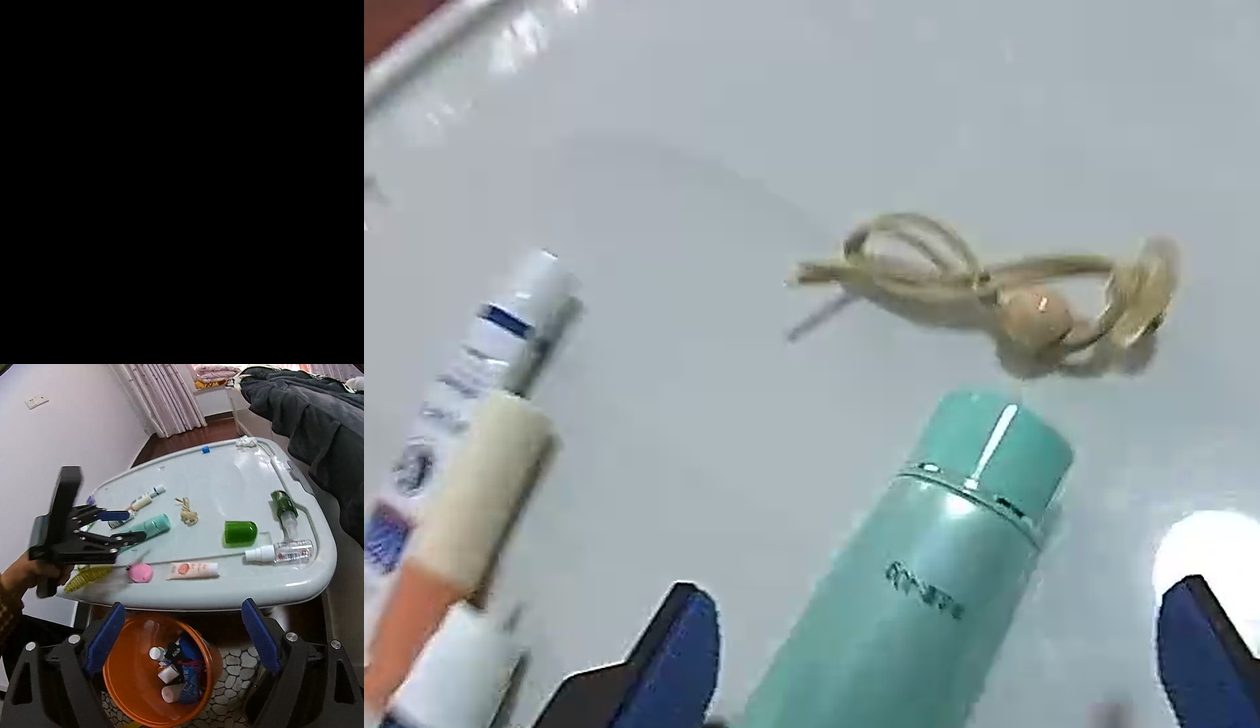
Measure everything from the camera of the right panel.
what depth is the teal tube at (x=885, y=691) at Somewhere near 0.123 m.
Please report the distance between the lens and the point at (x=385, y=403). Maybe 0.211 m.
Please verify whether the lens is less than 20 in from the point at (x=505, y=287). yes
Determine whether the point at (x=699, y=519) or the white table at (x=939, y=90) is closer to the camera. The point at (x=699, y=519) is nearer the lens.
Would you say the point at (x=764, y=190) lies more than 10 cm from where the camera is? yes
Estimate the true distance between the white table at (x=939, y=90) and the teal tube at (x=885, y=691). Estimated: 0.170 m.
